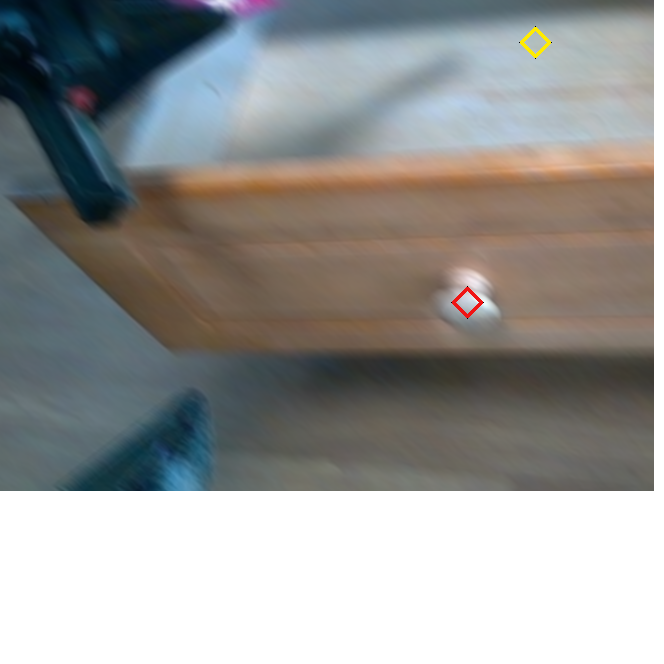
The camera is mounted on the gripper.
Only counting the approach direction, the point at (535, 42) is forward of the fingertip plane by 39.0 centimetres.
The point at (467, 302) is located 21.3 centimetres from the end effector's fingertips.
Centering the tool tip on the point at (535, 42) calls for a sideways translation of 4.9 centimetres right.
